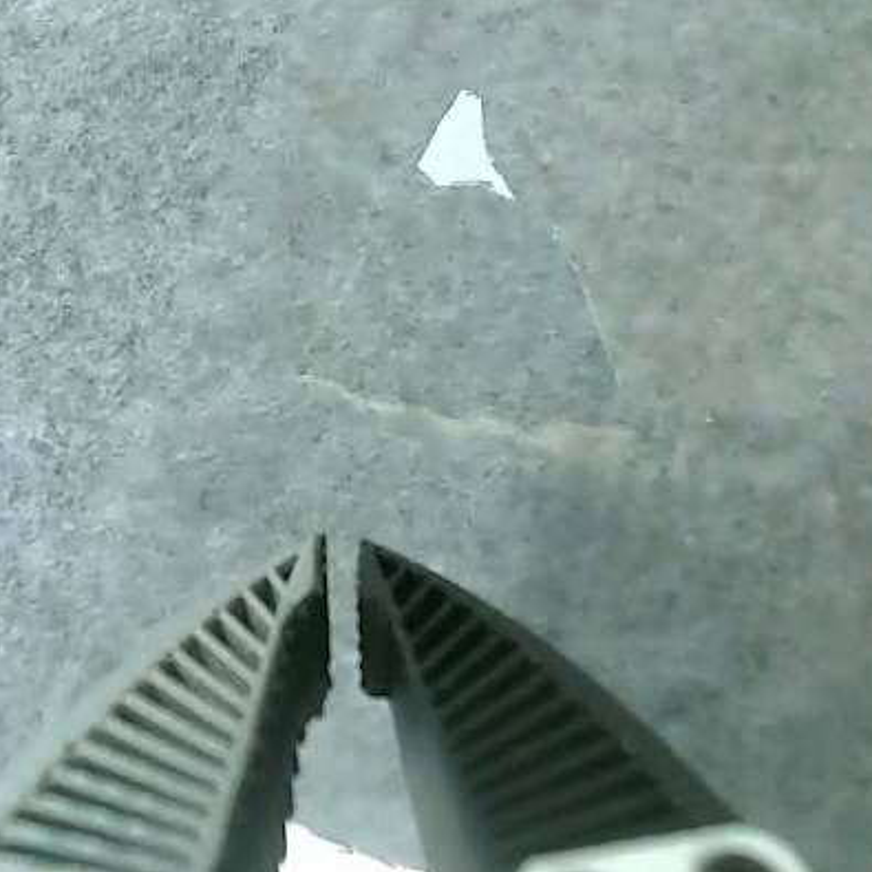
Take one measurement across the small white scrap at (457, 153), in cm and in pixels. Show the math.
Real size ≈ 1.3 cm
Edge pixels: (418, 167), (485, 145)
Size in pixels = √((485 − 418)² + (167 − 145)²) = 71 px
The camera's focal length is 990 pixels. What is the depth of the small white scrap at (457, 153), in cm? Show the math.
Distance from the camera = focal length × real size ÷ size in pixels = 990 × 1.3 ÷ 71 = 18.1 cm
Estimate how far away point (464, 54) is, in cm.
19.5
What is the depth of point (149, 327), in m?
0.199
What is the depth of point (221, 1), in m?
0.215
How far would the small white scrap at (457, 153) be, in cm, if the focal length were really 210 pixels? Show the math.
Distance from the camera = focal length × real size ÷ size in pixels = 210 × 1.3 ÷ 71 = 3.8 cm
